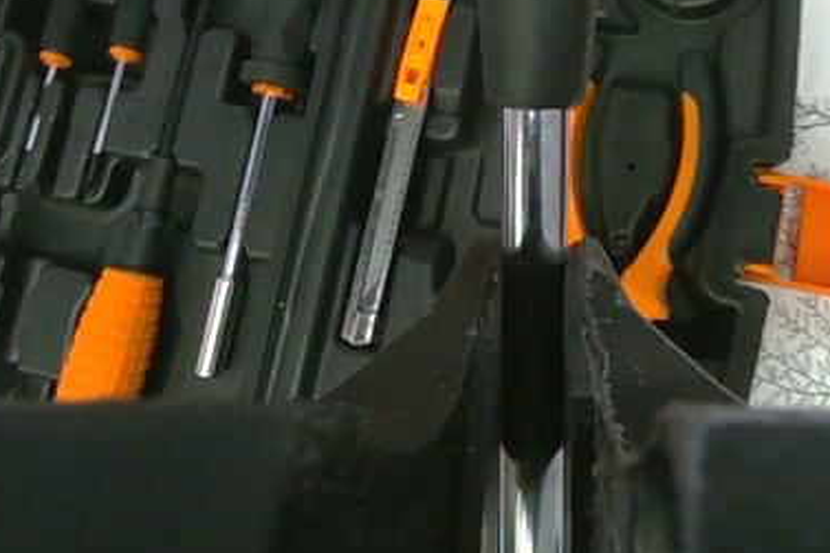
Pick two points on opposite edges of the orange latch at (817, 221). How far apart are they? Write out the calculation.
True span ~ 3.6 cm
Edges: (806, 290), (824, 182)
Span in pixels = sqrt((824 - 806)**2 + (290 - 182)**2) = 109 px
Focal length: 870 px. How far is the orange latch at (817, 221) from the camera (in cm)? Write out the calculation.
Distance = focal length * true span / span in pixels = 870 * 3.6 / 109 = 28.7 cm
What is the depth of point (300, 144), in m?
0.296
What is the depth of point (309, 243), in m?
0.287
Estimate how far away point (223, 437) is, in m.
0.033
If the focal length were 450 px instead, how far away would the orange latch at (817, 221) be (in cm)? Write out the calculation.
Distance = focal length * true span / span in pixels = 450 * 3.6 / 109 = 14.9 cm
